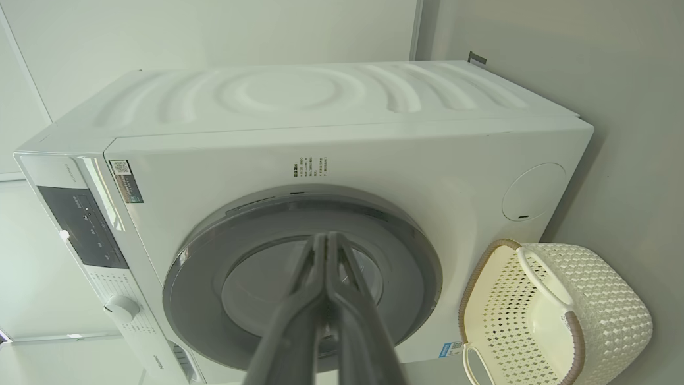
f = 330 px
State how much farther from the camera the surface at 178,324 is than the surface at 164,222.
The surface at 178,324 sits 6.7 cm further back.
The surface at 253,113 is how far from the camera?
Depth: 46.6 cm.
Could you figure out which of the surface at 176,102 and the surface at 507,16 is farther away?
The surface at 507,16 is further.
